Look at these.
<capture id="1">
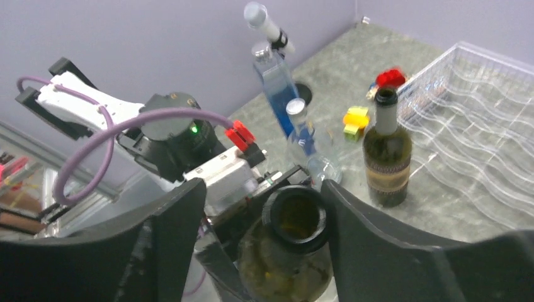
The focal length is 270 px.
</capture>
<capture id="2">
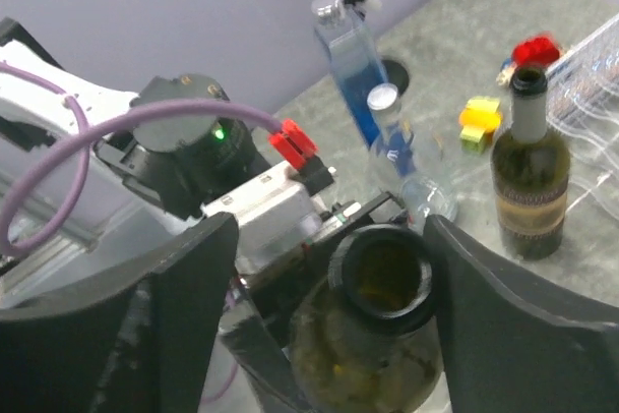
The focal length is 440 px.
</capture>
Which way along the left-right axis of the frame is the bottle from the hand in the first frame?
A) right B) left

A

